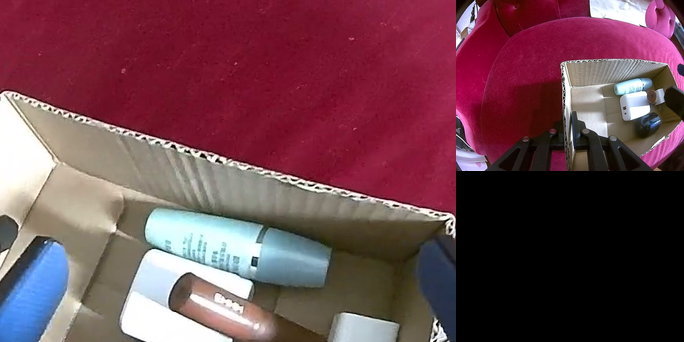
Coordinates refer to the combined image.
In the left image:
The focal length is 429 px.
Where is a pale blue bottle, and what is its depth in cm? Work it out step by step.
Location: (233, 246)
Endpoints: (229, 273), (243, 221)
Span in pixels = √((243 − 229)² + (273 − 221)²) = 54 px
Physical span ≈ 2.4 cm
Depth = focal length × physical span ÷ span in pixels = 429 × 2.4 ÷ 54 = 19.1 cm
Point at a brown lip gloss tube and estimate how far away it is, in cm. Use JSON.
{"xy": [247, 312], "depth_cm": 14.9}
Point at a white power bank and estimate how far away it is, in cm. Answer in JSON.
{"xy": [157, 312], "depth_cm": 16.6}
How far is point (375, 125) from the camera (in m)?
0.236
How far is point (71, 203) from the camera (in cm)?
22.1
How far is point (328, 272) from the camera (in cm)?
19.4
